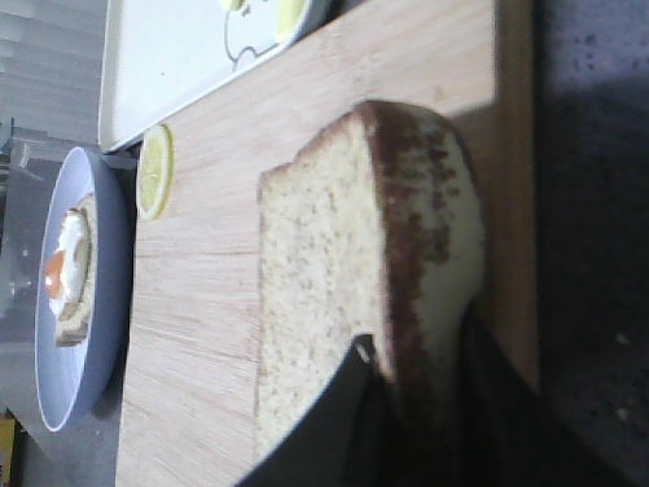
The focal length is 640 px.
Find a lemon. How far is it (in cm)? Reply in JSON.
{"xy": [153, 180], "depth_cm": 39.0}
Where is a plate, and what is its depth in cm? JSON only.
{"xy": [82, 378], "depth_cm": 45.3}
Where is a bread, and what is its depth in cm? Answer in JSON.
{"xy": [372, 226], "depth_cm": 10.9}
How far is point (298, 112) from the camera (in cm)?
26.0
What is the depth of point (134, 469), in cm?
37.2
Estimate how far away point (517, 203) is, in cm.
16.9
